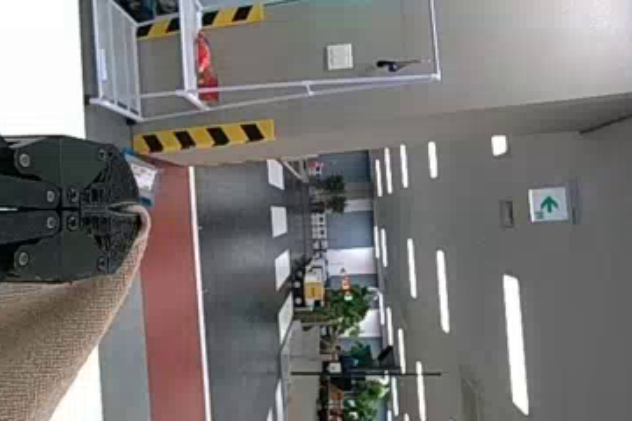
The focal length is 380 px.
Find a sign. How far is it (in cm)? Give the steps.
Location: (550, 200)
Endpoints: (547, 189), (551, 222)
Size in pixels = √((551 - 547)² + (222 - 189)²) = 33 px
True size ≈ 22.7 cm
Distance = focal length × true size / size in pixels = 380 × 22.7 / 33 = 261.4 cm
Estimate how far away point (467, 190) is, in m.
4.641
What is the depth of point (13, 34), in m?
0.356
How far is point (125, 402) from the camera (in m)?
1.855
